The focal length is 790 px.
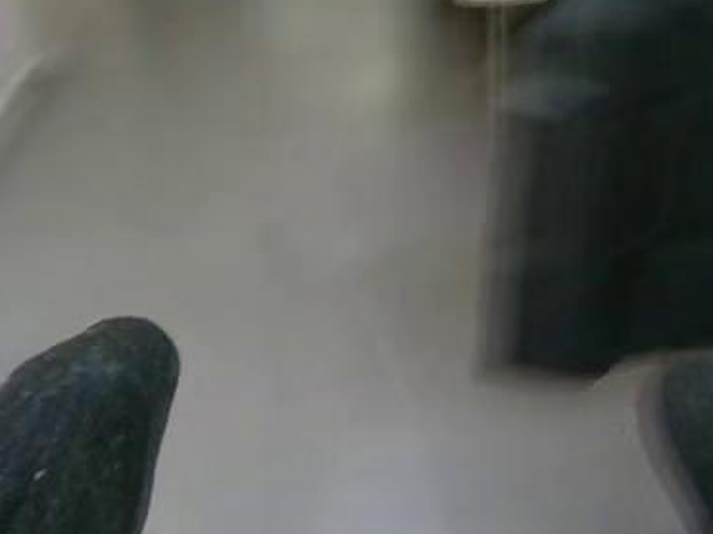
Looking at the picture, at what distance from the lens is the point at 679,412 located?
91 mm

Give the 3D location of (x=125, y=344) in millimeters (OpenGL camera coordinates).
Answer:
(-26, -9, -88)

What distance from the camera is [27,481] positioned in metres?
0.067

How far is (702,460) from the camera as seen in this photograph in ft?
0.283

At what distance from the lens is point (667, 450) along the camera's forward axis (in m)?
0.101

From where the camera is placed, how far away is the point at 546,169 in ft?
2.742

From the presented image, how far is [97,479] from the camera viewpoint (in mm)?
75

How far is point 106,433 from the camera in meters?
0.078

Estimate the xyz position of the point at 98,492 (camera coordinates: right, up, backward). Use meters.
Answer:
(-0.025, -0.022, -0.075)

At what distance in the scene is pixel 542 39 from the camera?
2.597 ft

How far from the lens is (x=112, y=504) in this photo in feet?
0.256
